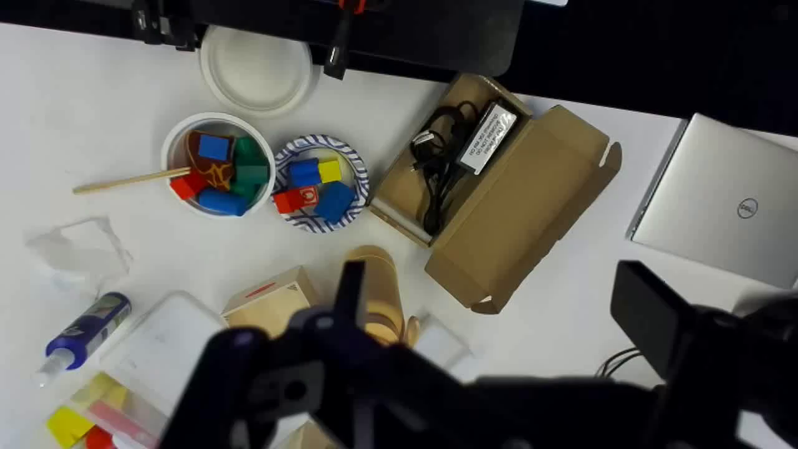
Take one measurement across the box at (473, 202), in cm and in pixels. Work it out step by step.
Real span: about 28.2 cm
Opposite edges: (431, 255), (547, 111)
Apparent span = sqrt((547 - 431)^2 + (255 - 111)^2) = 185 px
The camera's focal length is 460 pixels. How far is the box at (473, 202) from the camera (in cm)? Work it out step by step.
Distance = focal length * real span / apparent span = 460 * 28.2 / 185 = 70.1 cm
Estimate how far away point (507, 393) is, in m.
0.093
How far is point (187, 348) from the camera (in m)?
0.779
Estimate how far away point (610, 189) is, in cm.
76.9
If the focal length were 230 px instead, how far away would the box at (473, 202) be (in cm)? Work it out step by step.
Distance = focal length * real span / apparent span = 230 * 28.2 / 185 = 35.1 cm
